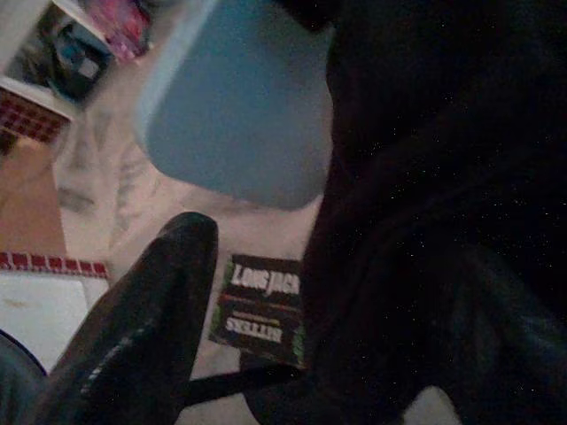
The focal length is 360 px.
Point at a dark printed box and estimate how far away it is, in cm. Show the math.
Location: (261, 310)
Endpoints: (255, 354), (266, 258)
Size in the image = √((266 - 255)² + (354 - 258)²) = 97 px
Physical size ≈ 19.2 cm
Depth = focal length × physical size / size in the image = 360 × 19.2 / 97 = 71.3 cm
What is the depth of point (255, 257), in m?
0.774
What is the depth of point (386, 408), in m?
0.111
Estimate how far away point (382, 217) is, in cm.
9.1
